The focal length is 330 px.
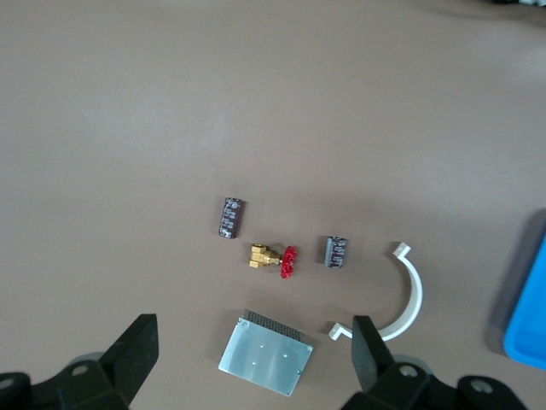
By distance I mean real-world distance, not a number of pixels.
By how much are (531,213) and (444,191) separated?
5.94 inches

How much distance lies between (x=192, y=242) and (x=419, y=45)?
480 millimetres

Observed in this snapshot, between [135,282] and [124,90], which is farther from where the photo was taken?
[135,282]

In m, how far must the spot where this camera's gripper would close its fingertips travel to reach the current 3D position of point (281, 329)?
0.411

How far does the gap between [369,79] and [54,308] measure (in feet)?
2.149

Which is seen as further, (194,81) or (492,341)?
(492,341)

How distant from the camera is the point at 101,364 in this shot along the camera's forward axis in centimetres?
11.4

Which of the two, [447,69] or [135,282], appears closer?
[447,69]

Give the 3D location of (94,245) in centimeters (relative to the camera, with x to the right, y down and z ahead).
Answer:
(-30.7, 6.2, 55.5)

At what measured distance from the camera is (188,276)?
56.0 cm

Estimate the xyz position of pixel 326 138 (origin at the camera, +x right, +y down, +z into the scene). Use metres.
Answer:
(0.081, -0.112, 0.531)

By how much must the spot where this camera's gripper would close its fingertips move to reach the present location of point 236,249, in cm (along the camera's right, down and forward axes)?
(-5.5, 0.7, 39.0)

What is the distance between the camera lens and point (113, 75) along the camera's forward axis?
0.521 meters

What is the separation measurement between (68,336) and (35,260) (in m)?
0.144

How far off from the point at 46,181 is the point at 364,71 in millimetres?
548

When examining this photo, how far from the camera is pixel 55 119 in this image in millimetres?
530

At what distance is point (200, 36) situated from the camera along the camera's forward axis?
51.4 cm

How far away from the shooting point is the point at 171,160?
537 mm

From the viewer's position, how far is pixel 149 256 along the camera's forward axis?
55.7 centimetres

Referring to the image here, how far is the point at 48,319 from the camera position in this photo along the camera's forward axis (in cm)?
57.1

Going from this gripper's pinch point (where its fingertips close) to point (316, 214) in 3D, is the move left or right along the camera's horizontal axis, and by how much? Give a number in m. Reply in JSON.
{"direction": "right", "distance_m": 0.077}

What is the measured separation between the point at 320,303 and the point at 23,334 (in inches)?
20.52

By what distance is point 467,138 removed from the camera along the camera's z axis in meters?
0.529

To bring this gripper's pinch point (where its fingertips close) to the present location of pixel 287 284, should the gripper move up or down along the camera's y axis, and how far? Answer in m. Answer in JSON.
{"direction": "down", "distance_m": 0.067}

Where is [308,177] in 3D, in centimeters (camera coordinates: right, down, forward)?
(5.3, -5.1, 53.9)
